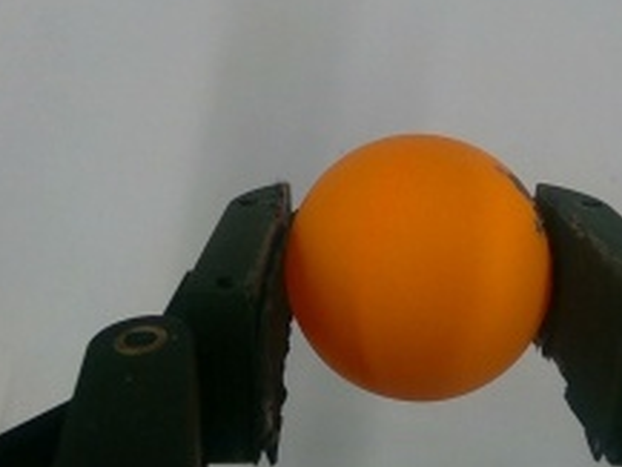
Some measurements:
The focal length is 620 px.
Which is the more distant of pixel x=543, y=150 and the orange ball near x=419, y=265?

It's pixel x=543, y=150.

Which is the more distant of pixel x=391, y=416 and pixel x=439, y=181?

It's pixel x=391, y=416.

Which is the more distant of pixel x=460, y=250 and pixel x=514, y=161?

It's pixel x=514, y=161.

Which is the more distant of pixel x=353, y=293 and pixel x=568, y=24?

It's pixel x=568, y=24.

